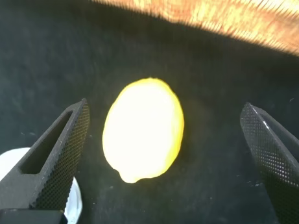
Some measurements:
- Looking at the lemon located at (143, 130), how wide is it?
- About 3 inches
